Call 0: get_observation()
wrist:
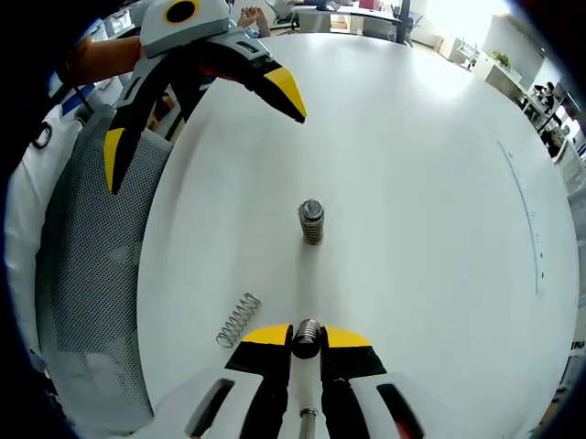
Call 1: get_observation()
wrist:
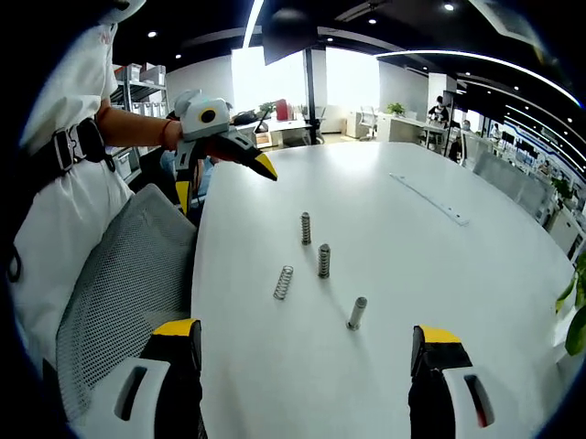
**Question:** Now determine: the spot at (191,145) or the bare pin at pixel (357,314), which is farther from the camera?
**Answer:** the spot at (191,145)

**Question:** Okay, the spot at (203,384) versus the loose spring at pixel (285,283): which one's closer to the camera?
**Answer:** the spot at (203,384)

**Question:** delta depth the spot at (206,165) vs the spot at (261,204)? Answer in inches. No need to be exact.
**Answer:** 27 in

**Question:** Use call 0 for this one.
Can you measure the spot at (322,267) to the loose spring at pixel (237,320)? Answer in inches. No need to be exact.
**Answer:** 3 in

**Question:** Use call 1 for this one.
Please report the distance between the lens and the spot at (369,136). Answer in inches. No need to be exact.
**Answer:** 160 in

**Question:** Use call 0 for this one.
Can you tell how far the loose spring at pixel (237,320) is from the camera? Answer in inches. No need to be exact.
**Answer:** 6 in

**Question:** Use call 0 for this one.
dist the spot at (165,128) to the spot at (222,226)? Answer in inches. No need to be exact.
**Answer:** 68 in

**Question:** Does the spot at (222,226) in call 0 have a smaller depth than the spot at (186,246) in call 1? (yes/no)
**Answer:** yes

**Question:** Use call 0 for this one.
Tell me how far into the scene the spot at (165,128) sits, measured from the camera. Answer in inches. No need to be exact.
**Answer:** 46 in

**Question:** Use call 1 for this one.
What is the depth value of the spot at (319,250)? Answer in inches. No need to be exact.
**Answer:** 10 in

